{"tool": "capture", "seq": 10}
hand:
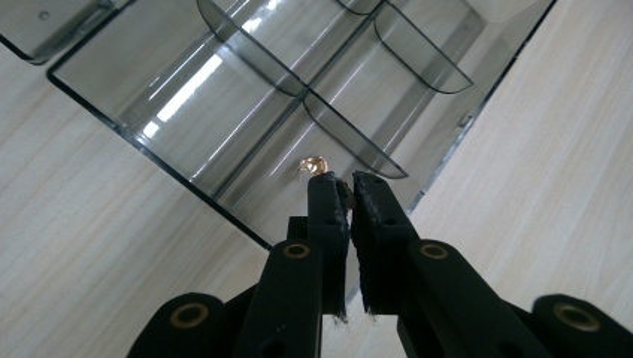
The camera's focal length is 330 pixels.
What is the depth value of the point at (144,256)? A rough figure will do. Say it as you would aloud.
one hundred forty-one millimetres

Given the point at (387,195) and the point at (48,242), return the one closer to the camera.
the point at (387,195)

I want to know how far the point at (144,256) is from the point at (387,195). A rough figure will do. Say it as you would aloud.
one hundred eleven millimetres

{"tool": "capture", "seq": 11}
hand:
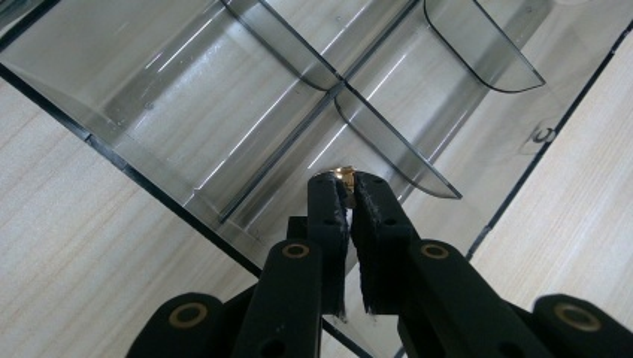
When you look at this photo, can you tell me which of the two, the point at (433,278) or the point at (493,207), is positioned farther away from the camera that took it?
the point at (493,207)

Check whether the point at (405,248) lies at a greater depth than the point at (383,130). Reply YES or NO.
NO

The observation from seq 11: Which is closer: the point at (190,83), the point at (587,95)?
the point at (190,83)

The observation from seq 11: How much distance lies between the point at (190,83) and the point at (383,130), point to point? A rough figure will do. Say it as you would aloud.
seventy-four millimetres

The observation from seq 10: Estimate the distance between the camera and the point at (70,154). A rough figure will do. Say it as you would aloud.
one hundred thirty-seven millimetres

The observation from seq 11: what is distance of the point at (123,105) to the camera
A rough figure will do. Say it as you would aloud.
one hundred thirteen millimetres

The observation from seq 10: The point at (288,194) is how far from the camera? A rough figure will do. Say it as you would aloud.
one hundred fifty-eight millimetres

